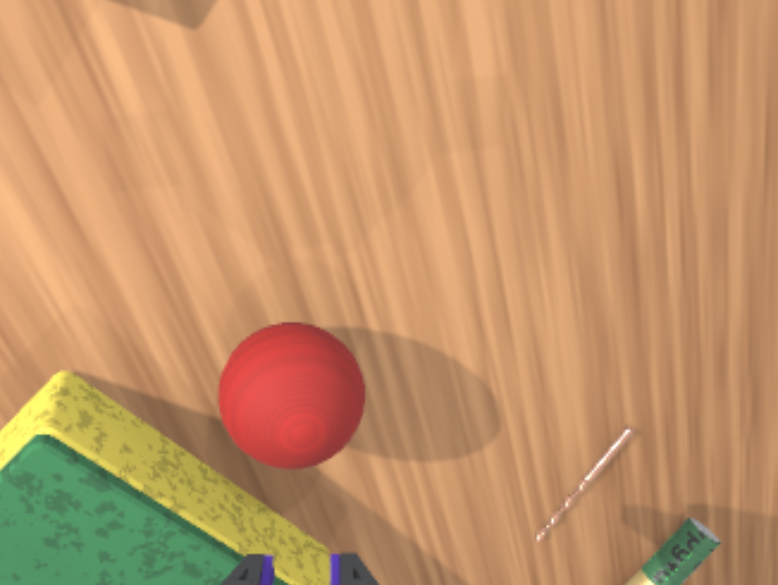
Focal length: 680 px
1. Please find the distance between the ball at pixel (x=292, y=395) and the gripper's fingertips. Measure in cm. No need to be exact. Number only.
5
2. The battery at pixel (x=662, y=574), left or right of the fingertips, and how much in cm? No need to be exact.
right 13
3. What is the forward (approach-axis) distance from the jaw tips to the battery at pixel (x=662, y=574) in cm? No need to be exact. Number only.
10
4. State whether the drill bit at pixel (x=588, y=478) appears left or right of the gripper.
right
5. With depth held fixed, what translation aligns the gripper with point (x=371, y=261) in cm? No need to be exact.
right 2 and up 4
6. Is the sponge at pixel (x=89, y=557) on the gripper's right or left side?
left
